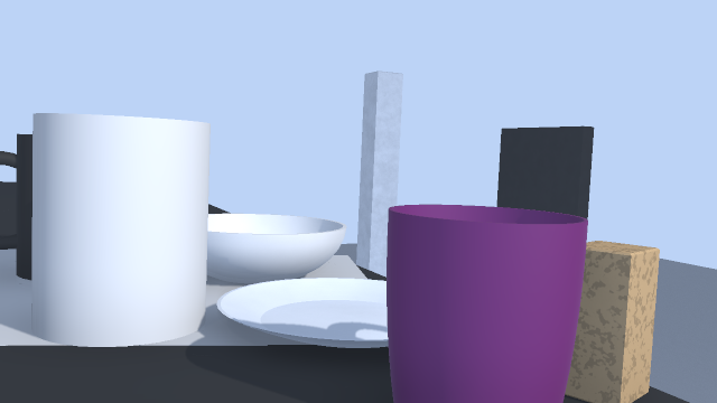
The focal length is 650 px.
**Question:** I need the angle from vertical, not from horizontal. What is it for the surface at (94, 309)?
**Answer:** 0°

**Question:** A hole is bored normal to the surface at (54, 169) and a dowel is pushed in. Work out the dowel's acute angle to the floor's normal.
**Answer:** 90°

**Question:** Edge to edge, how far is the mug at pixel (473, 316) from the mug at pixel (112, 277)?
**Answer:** 12.5 cm

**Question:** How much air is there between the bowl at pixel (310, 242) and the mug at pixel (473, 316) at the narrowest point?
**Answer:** 16.9 cm

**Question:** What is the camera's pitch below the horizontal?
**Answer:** 4°

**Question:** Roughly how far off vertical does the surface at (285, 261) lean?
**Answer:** 36°

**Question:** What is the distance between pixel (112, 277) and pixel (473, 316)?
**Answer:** 18.7 cm

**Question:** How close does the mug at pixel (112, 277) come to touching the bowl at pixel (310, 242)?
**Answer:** 1.7 cm

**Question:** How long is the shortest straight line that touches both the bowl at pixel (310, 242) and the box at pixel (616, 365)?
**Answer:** 21.1 cm

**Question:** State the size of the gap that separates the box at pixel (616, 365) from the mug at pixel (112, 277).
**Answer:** 18.8 cm

